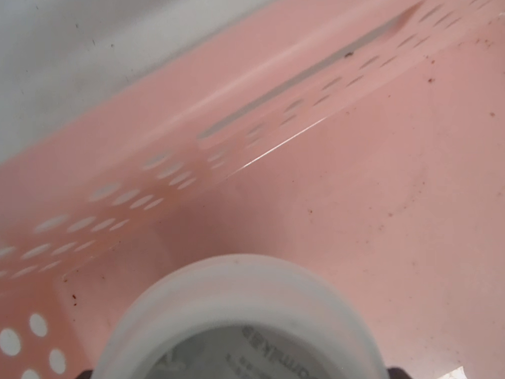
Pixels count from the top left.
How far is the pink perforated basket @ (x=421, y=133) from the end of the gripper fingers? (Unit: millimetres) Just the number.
129
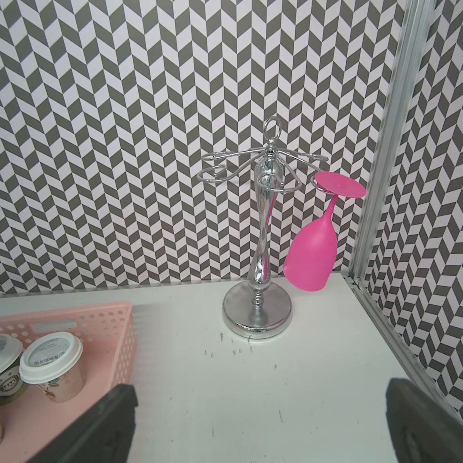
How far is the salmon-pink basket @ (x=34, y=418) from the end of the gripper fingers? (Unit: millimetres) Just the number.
439
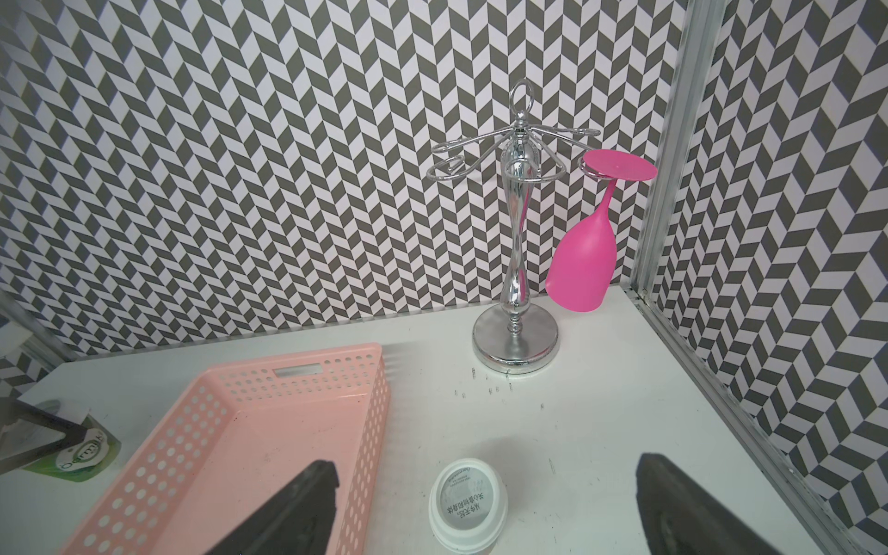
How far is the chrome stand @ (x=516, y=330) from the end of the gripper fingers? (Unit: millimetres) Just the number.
427
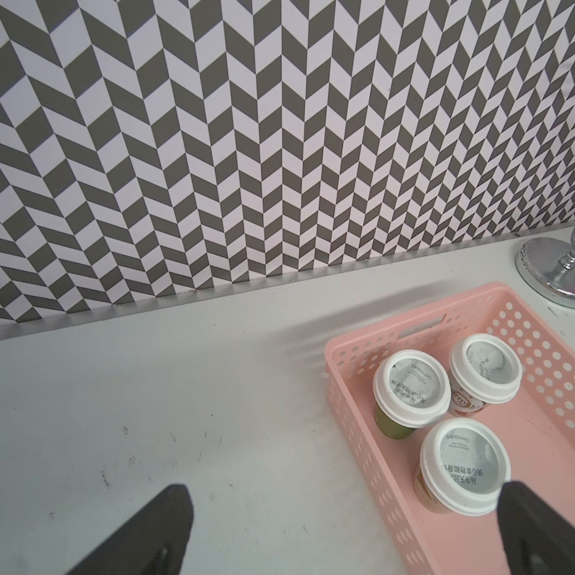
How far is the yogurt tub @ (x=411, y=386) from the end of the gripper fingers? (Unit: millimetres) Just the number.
232
